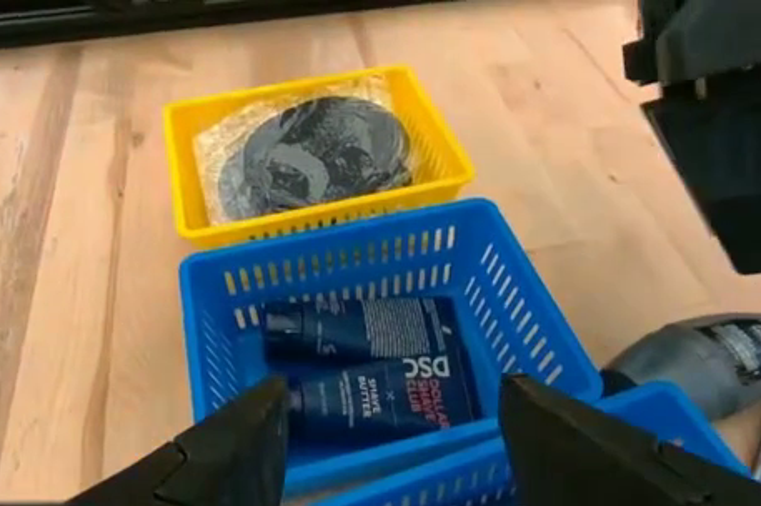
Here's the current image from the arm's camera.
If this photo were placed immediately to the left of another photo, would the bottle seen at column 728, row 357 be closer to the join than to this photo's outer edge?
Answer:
Yes.
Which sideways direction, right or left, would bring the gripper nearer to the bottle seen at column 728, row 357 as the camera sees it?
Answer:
Right.
